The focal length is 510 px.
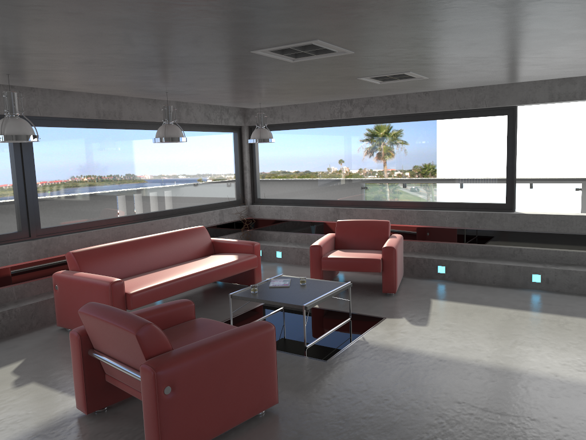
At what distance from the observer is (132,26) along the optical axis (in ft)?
9.49

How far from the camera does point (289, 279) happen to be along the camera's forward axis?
596 cm

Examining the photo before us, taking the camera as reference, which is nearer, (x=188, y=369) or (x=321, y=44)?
(x=188, y=369)

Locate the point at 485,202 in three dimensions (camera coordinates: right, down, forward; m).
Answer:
(2.86, -0.26, 7.53)

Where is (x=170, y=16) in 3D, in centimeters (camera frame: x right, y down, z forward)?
(-65, -109, 271)

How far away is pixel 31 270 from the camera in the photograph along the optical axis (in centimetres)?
614

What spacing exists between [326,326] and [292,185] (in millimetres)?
4155

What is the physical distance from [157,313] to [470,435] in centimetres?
249

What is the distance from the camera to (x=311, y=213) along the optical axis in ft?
29.4

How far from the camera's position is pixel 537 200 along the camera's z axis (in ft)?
30.2

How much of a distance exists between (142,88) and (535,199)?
23.6 ft

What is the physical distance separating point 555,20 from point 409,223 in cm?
508

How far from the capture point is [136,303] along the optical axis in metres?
5.37

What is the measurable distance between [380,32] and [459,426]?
2687 mm

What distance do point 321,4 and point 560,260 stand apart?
581cm

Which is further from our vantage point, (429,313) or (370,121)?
(370,121)

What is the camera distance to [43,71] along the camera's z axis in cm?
422

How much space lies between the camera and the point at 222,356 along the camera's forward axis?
3355 millimetres

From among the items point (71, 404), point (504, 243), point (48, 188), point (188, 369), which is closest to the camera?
point (188, 369)

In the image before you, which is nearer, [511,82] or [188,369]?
[188,369]

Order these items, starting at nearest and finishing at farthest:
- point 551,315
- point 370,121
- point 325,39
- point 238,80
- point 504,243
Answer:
point 325,39, point 238,80, point 551,315, point 504,243, point 370,121

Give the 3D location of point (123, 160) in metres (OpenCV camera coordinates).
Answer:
(-2.47, -0.86, 7.39)

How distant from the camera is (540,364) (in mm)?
4440
